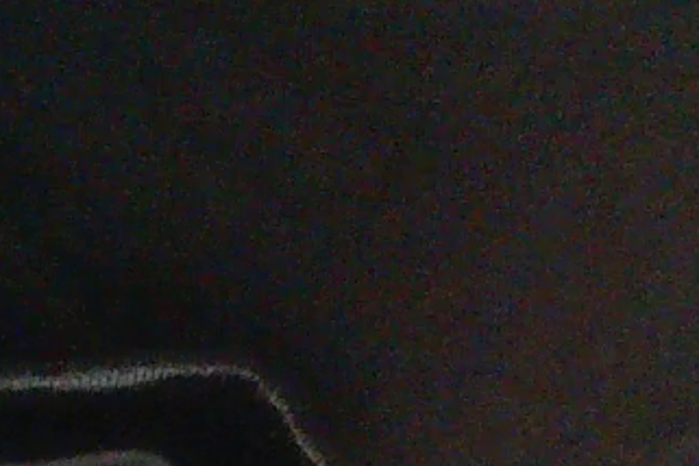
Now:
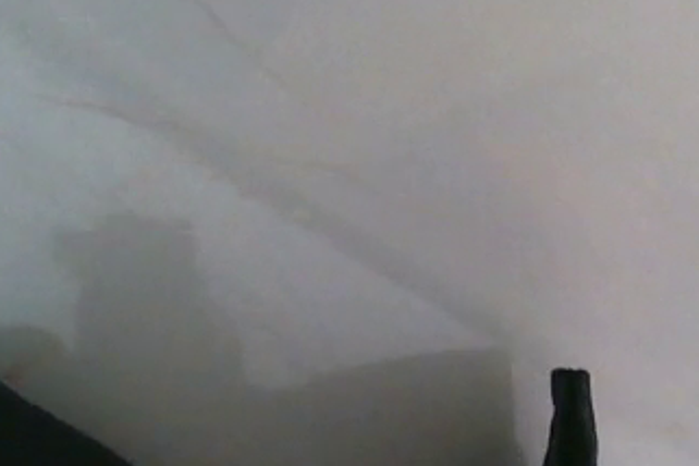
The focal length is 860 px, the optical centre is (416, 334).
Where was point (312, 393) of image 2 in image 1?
out of view
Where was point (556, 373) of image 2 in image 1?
out of view
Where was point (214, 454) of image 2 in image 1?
out of view
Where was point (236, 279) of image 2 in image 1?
out of view
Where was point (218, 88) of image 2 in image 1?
out of view
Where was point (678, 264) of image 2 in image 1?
out of view
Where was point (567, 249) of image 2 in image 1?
out of view
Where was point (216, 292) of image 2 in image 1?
out of view
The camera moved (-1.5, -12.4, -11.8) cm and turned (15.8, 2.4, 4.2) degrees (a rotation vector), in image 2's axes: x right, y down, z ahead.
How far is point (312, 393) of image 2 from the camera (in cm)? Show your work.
Same point in image 1: out of view, so can't triangulate
Estimated depth ~ 22.6 cm
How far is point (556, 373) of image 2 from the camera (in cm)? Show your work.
Same point in image 1: out of view, so can't triangulate
Estimated depth ~ 23.9 cm
